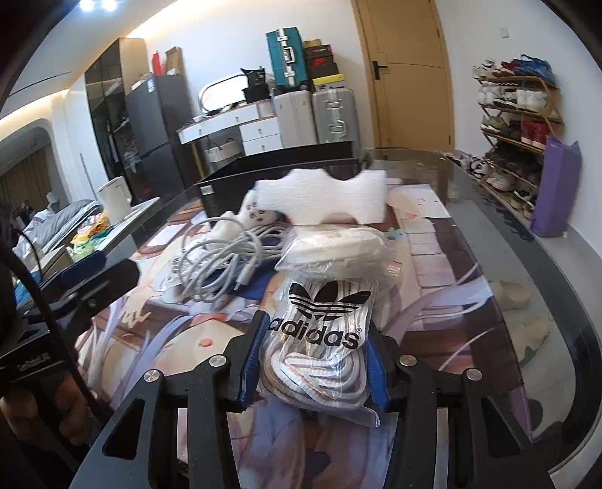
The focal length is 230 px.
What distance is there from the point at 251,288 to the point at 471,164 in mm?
2067

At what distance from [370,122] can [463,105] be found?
40.61 inches

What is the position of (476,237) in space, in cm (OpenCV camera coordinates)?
(16.9, -2.4, 19.5)

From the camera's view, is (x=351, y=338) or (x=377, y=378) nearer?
(x=377, y=378)

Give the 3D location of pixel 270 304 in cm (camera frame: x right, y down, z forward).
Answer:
(-3.1, 3.2, 16.8)

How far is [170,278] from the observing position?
189mm

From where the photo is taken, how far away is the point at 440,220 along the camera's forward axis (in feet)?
0.742

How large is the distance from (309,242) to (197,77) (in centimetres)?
278.7

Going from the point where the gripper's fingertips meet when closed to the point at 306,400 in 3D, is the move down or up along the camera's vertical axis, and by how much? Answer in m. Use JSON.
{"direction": "down", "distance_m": 0.022}

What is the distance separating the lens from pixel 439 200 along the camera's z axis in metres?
0.268

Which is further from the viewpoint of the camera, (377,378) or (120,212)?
(120,212)

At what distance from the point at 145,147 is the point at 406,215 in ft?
8.712

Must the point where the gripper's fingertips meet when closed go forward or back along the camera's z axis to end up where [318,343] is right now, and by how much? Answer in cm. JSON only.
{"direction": "back", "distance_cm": 2.9}

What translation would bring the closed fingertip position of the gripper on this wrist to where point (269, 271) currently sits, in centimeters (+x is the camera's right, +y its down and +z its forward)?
(-3.9, -2.8, 7.1)

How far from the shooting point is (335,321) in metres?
0.107

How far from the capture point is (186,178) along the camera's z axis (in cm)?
201.4

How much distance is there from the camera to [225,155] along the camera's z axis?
73.74 inches

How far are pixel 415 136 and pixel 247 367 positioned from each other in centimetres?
260.7

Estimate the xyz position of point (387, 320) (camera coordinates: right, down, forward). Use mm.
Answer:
(48, 38, 140)

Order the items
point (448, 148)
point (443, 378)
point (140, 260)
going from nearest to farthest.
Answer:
point (443, 378), point (140, 260), point (448, 148)

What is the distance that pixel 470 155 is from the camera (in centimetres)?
162.9

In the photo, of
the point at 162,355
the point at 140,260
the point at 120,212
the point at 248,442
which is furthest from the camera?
the point at 120,212

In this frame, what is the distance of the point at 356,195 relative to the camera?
0.482ft

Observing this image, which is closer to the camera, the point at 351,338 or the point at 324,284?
the point at 351,338

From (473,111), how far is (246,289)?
2.447 m

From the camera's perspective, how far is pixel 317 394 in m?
0.083

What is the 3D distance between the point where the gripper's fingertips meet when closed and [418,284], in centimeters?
8.6
